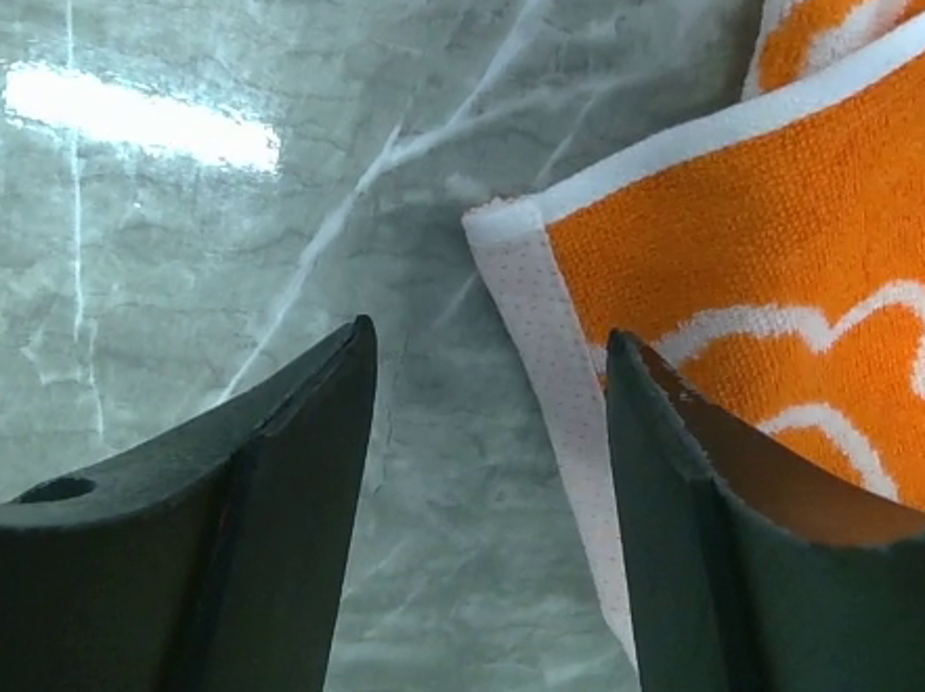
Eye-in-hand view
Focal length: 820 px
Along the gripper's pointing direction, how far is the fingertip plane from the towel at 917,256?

2.9 cm

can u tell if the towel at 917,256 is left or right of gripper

right

